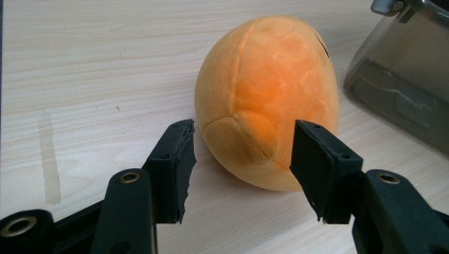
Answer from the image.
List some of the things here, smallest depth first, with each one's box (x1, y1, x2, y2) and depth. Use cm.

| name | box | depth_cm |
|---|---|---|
| orange plush toy | [195, 16, 339, 192] | 13.5 |
| clear plastic container | [344, 0, 449, 155] | 33.9 |

